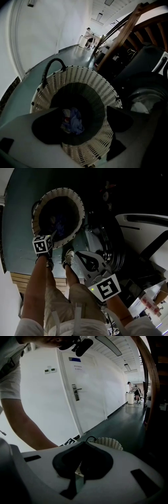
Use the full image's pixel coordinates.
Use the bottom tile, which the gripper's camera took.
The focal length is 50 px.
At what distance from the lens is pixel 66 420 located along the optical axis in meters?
0.906

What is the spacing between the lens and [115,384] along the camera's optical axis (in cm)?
153.2

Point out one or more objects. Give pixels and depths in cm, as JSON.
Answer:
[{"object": "basket", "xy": [108, 442], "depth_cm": 48.0}, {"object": "door", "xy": [85, 388], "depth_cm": 96.0}]

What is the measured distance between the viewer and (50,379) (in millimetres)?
588

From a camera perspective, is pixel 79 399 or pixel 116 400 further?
pixel 116 400

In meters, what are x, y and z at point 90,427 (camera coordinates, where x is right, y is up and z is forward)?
(0.168, -0.204, 1.282)

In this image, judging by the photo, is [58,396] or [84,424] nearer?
[58,396]

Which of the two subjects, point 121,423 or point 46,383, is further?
point 121,423

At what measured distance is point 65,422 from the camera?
0.913 m

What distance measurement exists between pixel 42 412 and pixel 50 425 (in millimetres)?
256

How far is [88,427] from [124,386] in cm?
336.4

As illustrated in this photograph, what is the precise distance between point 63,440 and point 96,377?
1742 mm

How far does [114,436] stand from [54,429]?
117.4cm

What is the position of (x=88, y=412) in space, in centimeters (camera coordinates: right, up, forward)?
(11.2, 18.2, 114.0)

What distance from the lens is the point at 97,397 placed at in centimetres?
118.6

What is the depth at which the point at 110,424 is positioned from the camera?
125.7 centimetres

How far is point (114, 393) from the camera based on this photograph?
1.591 meters

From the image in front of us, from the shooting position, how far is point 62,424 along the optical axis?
0.892 metres
